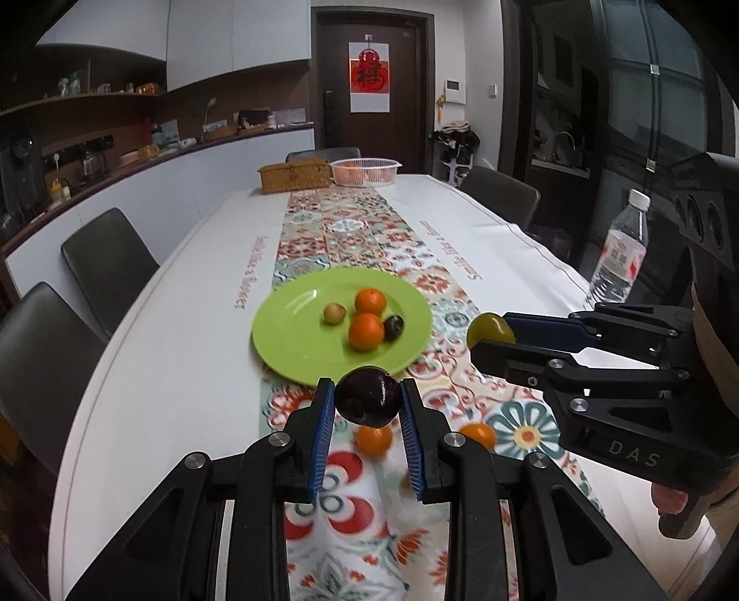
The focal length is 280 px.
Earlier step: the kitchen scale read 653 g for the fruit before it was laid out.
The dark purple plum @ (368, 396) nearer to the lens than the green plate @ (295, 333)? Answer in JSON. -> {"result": true}
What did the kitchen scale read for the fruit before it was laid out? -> The kitchen scale read 653 g.
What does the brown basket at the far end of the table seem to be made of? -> Woven wicker
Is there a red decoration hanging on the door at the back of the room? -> Yes, a red decoration is hanging on the door.
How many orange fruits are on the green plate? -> Two
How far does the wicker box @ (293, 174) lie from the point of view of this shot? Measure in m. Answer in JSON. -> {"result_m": 0.903}
